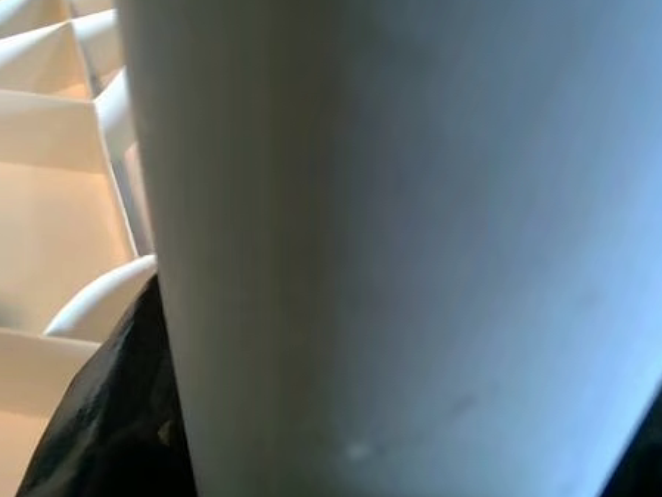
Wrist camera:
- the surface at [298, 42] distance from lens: 4.6 cm
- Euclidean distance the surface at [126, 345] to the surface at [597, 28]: 5.5 cm
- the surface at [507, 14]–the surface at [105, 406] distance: 5.2 cm
